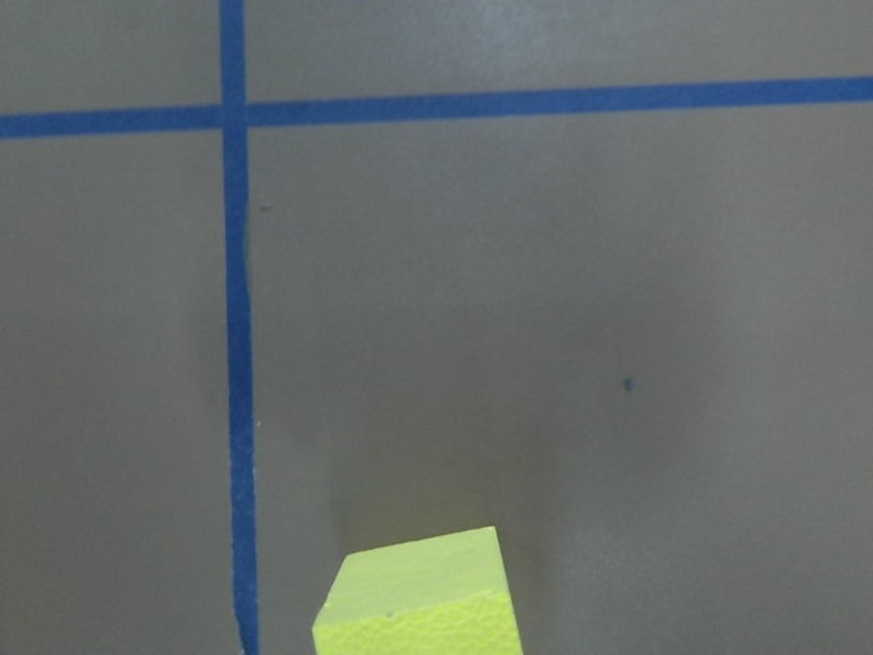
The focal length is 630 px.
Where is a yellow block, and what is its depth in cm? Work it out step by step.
Position in the image: (431, 597)
Edges: (312, 627), (507, 590)
Apparent size = sqrt((507 - 312)^2 + (627 - 590)^2) = 198 px
Actual size ≈ 6.0 cm
Distance from the camera = focal length * actual size / apparent size = 630 * 6.0 / 198 = 19.1 cm
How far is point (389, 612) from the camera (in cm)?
19.0
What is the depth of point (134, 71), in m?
0.256
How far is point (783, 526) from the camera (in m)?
0.249
